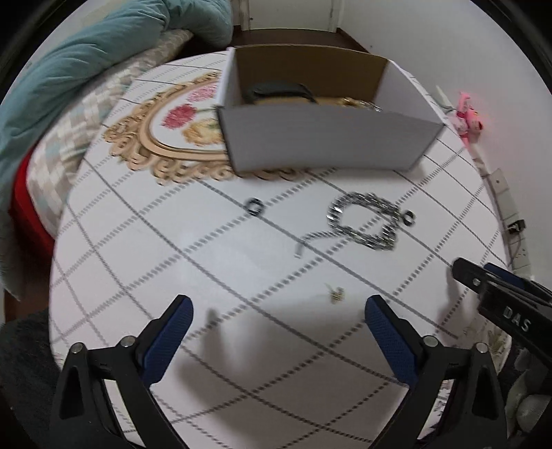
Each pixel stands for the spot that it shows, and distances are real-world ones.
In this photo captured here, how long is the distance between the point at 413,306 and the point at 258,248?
0.133m

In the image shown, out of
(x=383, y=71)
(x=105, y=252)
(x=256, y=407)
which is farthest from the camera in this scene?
(x=383, y=71)

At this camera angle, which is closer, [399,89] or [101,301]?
[101,301]

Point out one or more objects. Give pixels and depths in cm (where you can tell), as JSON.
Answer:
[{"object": "white cardboard box", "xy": [321, 142], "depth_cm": 14.6}, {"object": "teal quilt", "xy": [86, 52]}, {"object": "dark open ring", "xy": [408, 217]}, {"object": "small gold earring", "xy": [336, 294], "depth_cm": 14.3}, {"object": "silver chain bracelet", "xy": [362, 221]}]

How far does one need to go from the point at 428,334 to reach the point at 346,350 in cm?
7.7

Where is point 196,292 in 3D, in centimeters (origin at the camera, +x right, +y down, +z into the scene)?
(-5.9, 4.1, 14.2)

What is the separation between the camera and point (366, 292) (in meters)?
0.143

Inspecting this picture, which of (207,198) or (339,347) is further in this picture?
(207,198)

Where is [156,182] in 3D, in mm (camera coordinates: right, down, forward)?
(-115, -50, 173)

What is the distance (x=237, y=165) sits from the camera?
0.166 m

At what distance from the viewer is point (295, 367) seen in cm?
12.5

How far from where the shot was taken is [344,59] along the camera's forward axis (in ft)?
0.536

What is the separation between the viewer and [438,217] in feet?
0.544

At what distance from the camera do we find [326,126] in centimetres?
13.0

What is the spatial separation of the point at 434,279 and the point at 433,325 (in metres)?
0.040

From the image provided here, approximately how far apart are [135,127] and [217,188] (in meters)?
0.171

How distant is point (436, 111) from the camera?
0.120 metres

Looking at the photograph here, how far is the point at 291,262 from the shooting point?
0.150 meters
